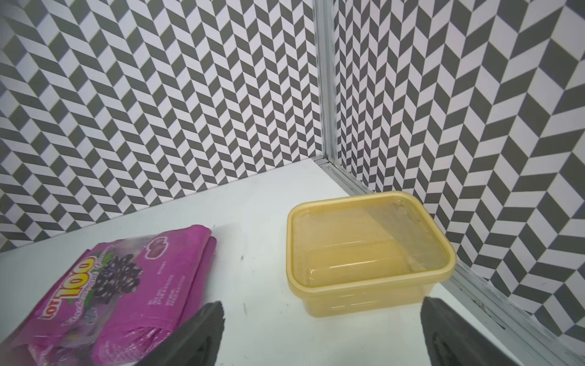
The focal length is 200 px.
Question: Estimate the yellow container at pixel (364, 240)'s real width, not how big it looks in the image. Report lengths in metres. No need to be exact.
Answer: 0.17 metres or so.

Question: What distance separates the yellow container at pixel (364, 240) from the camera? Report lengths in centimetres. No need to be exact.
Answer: Close to 31 centimetres.

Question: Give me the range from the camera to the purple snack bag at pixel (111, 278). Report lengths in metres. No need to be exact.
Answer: Depth: 0.23 metres.

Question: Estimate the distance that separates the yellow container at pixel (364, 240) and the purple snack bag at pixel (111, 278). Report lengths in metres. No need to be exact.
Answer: I'd say 0.32 metres.

